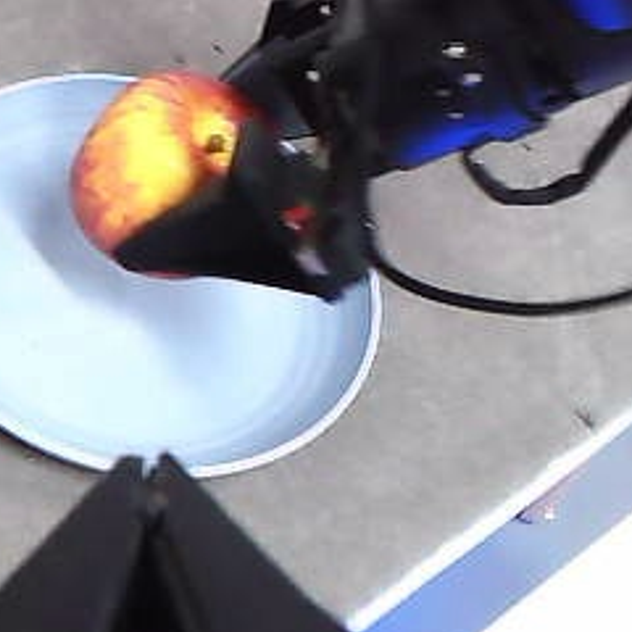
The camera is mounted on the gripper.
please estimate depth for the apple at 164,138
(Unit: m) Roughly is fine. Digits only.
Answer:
0.41
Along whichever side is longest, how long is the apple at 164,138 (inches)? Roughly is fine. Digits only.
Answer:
3
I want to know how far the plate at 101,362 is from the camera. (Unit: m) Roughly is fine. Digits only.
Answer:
0.45
